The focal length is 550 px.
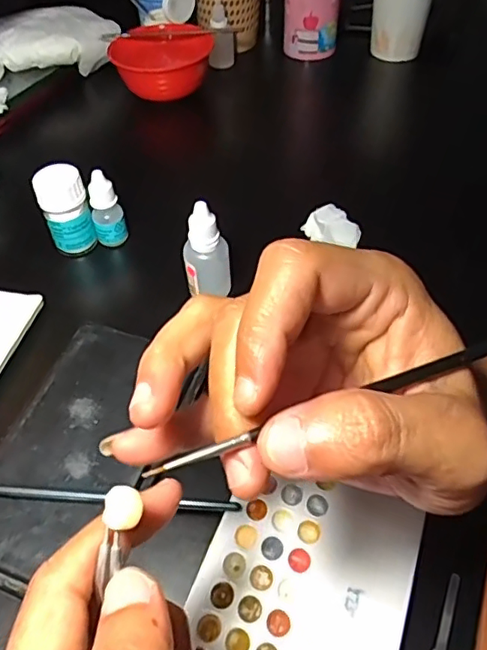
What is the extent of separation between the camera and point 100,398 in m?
0.332

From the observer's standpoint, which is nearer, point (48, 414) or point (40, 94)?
point (48, 414)

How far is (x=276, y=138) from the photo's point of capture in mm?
729

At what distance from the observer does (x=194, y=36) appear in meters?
0.556

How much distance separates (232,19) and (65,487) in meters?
0.528

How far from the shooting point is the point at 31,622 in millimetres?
156

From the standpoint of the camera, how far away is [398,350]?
18.3 cm

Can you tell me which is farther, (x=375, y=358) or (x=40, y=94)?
(x=40, y=94)

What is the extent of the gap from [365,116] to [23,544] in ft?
1.974

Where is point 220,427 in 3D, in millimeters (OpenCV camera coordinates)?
(-7, 30, 171)

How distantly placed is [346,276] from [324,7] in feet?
1.710

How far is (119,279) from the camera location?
45.3 cm

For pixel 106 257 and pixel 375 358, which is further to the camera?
pixel 106 257

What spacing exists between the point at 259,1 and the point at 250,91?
0.104 metres

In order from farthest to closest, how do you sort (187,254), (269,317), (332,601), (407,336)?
(187,254), (332,601), (407,336), (269,317)

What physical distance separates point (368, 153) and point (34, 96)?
42.1 centimetres

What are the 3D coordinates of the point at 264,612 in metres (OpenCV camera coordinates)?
(0.009, 0.128, 0.266)

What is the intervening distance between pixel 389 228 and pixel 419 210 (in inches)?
2.05

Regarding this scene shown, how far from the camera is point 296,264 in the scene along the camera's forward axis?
0.533ft

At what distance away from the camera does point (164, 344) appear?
0.181 m

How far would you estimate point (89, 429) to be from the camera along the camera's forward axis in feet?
1.051

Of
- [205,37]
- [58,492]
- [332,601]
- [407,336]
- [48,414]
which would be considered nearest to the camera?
[407,336]

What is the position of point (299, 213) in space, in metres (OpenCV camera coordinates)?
(0.083, -0.167, 0.814)
